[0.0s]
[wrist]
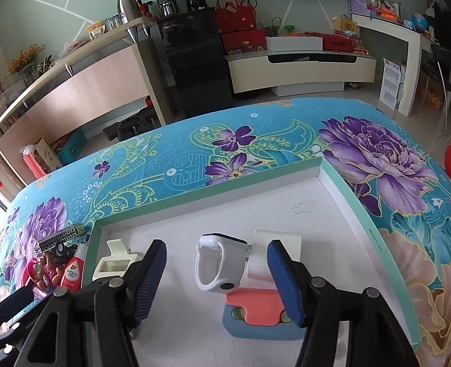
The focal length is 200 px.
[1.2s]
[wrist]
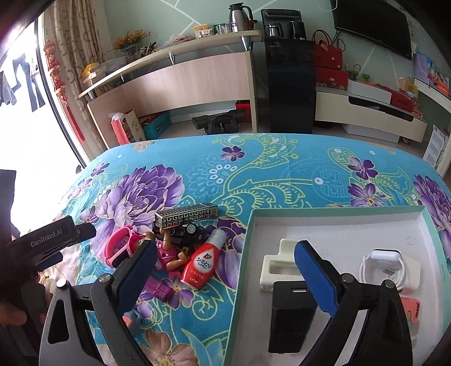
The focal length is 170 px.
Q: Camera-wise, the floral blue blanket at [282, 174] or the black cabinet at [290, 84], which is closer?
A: the floral blue blanket
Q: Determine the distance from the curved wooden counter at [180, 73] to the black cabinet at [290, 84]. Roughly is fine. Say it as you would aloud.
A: eighty-four centimetres
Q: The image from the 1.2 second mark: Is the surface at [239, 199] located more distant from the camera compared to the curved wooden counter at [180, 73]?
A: nope
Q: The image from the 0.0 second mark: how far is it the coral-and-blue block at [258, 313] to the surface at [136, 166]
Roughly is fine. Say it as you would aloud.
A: twenty-eight centimetres
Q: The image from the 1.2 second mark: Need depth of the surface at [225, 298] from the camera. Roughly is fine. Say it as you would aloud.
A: fifteen centimetres
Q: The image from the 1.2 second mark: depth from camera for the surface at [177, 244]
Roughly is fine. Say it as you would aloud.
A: eighteen centimetres
